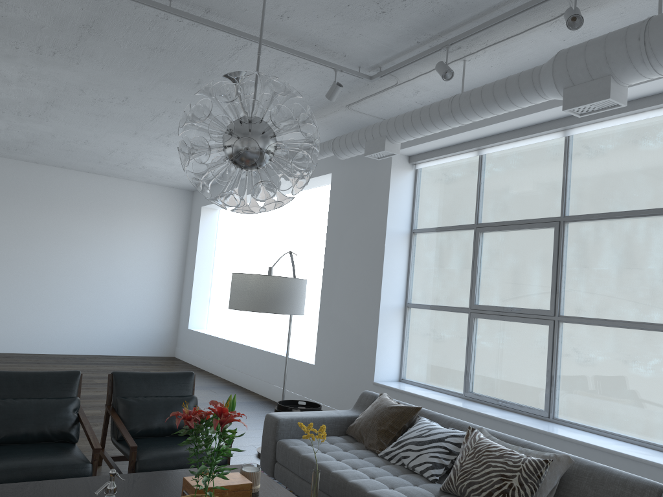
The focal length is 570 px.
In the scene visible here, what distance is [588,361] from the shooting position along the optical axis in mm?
15864

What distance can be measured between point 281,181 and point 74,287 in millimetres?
8828

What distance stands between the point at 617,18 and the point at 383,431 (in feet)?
9.76

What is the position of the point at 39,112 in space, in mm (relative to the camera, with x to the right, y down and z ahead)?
(-3413, -1584, 6704)

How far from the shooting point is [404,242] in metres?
5.96

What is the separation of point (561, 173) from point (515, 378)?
258 inches

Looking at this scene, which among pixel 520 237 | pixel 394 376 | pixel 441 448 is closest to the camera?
pixel 441 448

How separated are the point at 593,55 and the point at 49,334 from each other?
375 inches

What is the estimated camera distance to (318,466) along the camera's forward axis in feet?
11.1

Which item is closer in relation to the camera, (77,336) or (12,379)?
(12,379)

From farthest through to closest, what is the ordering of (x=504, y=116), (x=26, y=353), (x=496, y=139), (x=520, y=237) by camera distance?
1. (x=520, y=237)
2. (x=26, y=353)
3. (x=496, y=139)
4. (x=504, y=116)

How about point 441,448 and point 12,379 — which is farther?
point 12,379

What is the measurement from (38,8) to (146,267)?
7146mm

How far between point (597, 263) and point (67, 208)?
14762 mm

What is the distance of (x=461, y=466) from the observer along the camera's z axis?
9.78 feet

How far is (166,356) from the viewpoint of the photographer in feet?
35.8

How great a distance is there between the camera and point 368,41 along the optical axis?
162 inches

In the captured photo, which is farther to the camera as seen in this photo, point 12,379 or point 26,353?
point 26,353

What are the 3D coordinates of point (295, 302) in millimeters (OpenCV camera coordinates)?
(-197, 296, 3148)

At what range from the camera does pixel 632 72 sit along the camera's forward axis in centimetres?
306

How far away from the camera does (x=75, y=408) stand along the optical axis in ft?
12.8

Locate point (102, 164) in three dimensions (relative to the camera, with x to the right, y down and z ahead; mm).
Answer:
(-3735, -1379, 9369)

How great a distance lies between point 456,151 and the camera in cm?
543
